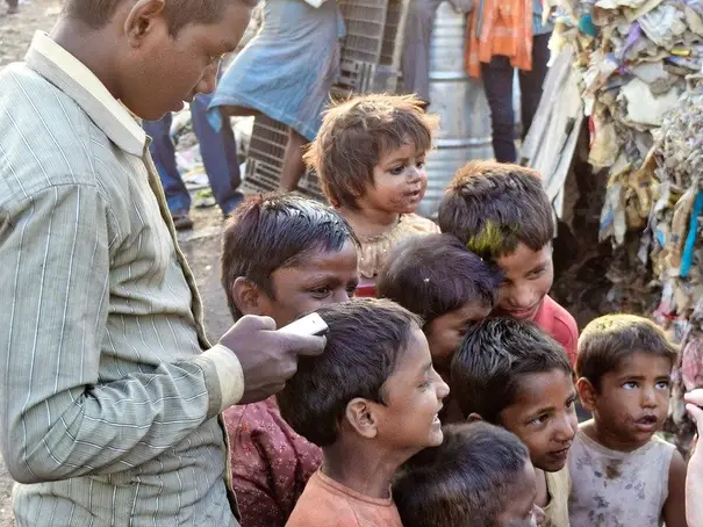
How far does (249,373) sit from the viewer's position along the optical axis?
1.75m

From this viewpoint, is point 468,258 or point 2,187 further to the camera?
point 468,258

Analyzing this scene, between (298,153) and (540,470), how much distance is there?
14.1ft

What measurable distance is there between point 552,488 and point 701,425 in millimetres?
602

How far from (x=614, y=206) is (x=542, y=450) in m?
3.05

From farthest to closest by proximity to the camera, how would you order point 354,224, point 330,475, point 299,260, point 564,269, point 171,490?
point 564,269 > point 354,224 > point 299,260 > point 330,475 > point 171,490

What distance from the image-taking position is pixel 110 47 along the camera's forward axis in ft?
5.64

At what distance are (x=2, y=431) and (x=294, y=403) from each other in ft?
2.40

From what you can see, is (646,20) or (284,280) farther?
(646,20)

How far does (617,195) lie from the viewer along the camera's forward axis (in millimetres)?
5454

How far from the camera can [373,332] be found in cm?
219

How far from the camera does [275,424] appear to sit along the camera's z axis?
7.91ft

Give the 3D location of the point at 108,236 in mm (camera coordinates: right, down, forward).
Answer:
(-366, -41, 1630)

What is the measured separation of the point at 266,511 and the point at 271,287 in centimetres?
57

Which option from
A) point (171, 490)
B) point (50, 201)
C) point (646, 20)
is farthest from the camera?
point (646, 20)

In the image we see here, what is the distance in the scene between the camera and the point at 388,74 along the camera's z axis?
6866 mm

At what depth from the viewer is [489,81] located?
6.90 m

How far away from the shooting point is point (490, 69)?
687 centimetres

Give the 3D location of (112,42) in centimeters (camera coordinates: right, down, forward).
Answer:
(-38, -35, 172)

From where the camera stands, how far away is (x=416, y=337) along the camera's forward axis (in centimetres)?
225

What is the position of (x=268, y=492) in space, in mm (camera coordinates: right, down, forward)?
(-185, 515, 2401)

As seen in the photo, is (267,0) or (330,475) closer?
(330,475)

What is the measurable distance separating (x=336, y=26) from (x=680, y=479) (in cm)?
453
